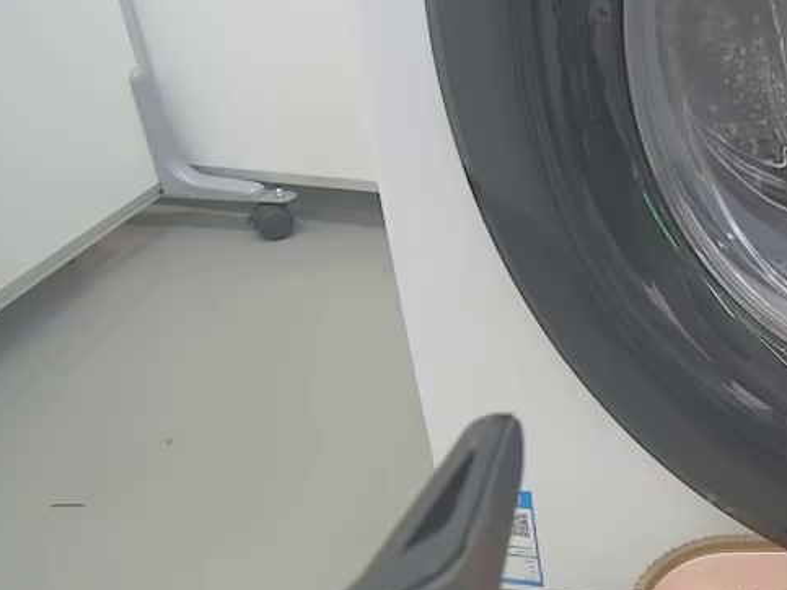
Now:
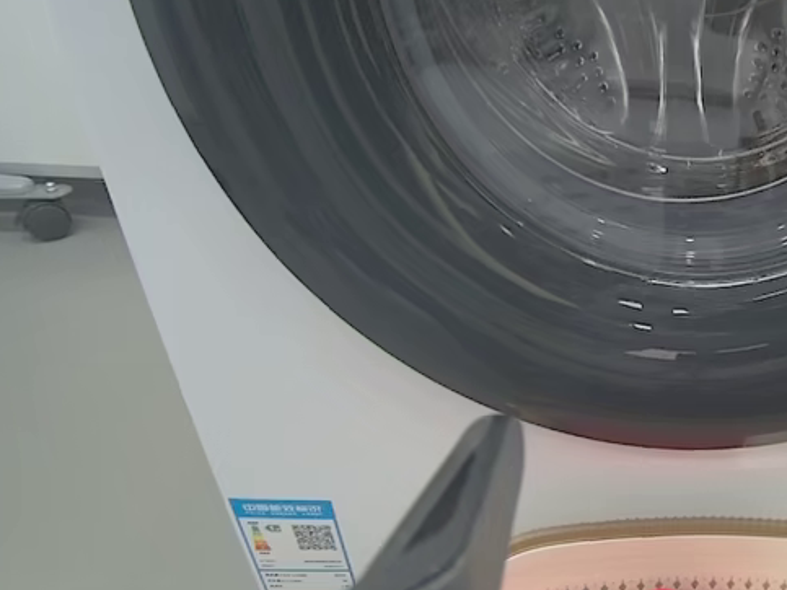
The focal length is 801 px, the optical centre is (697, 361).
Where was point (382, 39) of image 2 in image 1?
[627, 87]
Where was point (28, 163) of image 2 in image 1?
[263, 171]
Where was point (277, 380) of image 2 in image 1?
[497, 382]
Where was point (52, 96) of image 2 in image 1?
[286, 114]
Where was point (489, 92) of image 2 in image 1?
[715, 134]
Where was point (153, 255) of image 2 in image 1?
[408, 266]
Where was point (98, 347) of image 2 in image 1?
[319, 339]
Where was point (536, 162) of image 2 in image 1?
[750, 199]
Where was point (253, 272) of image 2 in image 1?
[490, 286]
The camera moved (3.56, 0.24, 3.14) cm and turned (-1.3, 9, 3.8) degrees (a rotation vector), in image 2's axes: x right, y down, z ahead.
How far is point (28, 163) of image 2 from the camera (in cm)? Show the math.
In image 1: (263, 171)
Lens distortion: too large to triangulate
Estimated depth: about 95.4 cm
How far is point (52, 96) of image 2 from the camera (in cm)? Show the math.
In image 1: (286, 114)
Lens distortion: too large to triangulate
Estimated depth: about 90.7 cm
